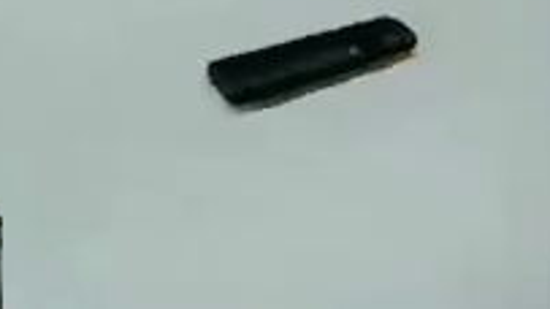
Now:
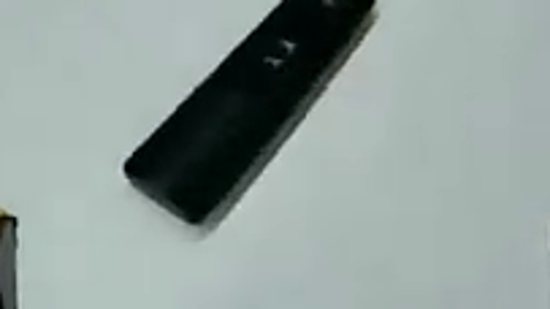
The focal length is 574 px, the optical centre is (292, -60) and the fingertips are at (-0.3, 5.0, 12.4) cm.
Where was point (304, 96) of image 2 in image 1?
[341, 74]
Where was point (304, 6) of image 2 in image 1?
[367, 33]
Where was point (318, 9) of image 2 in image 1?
[378, 37]
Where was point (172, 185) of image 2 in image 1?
[230, 92]
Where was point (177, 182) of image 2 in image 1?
[235, 92]
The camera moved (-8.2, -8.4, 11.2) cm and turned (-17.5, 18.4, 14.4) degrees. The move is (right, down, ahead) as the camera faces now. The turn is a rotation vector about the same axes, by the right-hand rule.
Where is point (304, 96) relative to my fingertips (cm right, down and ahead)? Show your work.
In image 1: (341, 74)
Lens distortion: small
With the camera's turn undone = (341, 74) rotated by (17.5, -18.4, -14.4) degrees = (165, -95)
Parallax in y = -95 − 96 = -191 px
Pixels from centre = -95 − (-60) = -35 px
Depth = (focal length × move down − pixels from centre × move ahead) ÷ parallax = (574 × (-8.4) − (-35) × 11.2) ÷ (-191) = (-4821.6 − (-392)) ÷ (-191) = -4429.6 ÷ (-191) = 23.2 cm
Right of the camera ≈ 0.5 cm
Down from the camera ≈ 6.5 cm
Offset = (right, down, depth) − fingertips = (0.5, 6.5, 23.2) − (-0.3, 5.0, 12.4) = (0.8, 1.5, 10.8) cm
Between the fingers? no
